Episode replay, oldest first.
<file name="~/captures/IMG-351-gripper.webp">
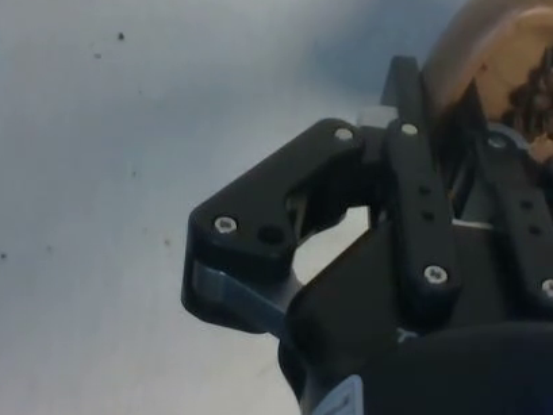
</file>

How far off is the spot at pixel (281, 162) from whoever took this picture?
183 millimetres

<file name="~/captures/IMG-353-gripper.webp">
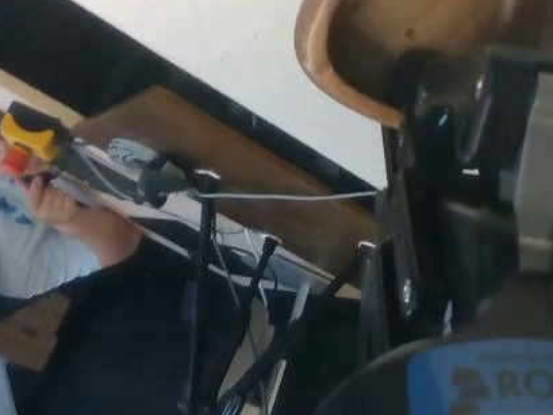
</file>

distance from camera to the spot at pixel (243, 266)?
1794 millimetres

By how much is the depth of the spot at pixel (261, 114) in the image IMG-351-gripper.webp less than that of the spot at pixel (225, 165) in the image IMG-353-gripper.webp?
806 millimetres

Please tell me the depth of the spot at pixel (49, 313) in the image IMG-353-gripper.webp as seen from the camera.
3425 millimetres

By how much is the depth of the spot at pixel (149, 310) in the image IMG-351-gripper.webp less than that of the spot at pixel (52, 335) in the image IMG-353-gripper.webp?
3048 millimetres

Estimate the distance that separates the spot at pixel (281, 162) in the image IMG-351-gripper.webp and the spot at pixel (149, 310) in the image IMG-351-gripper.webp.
213 millimetres

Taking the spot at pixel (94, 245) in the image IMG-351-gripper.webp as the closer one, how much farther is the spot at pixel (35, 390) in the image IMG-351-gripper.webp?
56 millimetres

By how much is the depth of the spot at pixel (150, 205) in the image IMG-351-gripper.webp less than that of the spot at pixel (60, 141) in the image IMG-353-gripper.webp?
1019 millimetres

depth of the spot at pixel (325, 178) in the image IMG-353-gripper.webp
1059 millimetres

